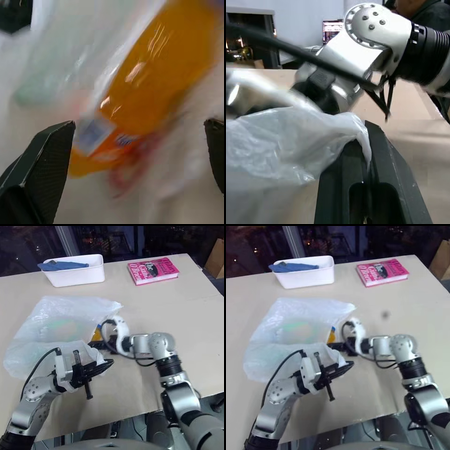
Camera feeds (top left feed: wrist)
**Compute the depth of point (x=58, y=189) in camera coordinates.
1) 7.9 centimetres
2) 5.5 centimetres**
1)

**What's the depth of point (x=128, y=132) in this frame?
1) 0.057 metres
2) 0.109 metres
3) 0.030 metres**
2)

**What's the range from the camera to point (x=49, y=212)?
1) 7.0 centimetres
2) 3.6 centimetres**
1)

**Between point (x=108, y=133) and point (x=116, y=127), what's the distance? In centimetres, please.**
0.7 centimetres

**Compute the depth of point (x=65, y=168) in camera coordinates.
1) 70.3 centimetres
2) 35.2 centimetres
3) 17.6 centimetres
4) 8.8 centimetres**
4)

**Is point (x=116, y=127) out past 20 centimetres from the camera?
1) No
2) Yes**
1)

